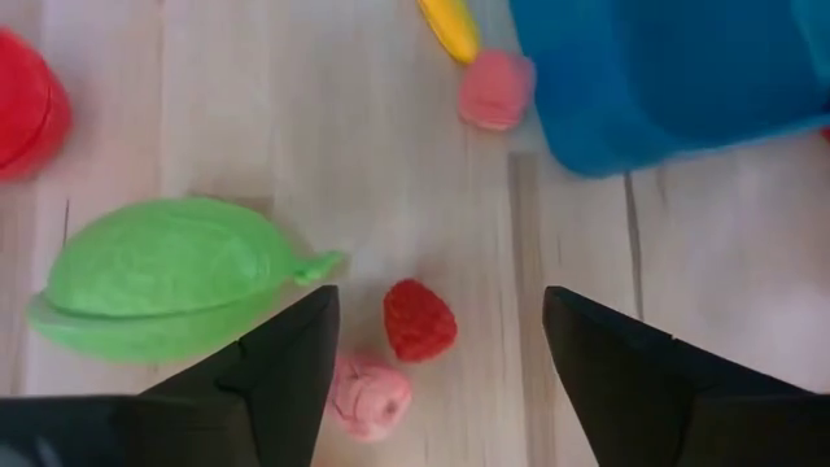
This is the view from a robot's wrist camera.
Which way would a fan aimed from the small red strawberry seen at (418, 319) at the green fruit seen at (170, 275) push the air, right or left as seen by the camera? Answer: left
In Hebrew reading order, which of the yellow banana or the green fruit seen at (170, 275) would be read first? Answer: the yellow banana
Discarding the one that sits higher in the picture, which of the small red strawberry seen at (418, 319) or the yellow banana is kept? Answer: the small red strawberry
